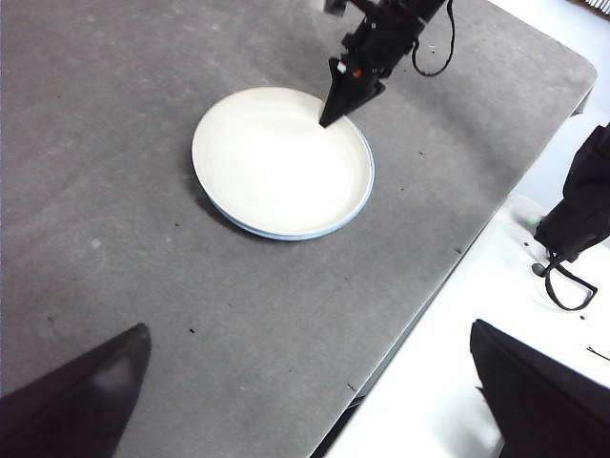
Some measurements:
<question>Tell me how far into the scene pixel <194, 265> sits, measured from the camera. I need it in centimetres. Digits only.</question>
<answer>44.7</answer>
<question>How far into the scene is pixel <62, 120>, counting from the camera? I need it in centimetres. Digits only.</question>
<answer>52.2</answer>
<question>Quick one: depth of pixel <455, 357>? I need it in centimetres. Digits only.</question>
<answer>44.8</answer>
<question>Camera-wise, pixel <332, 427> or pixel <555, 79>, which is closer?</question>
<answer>pixel <332, 427></answer>
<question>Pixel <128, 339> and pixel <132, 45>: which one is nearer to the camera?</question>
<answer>pixel <128, 339></answer>
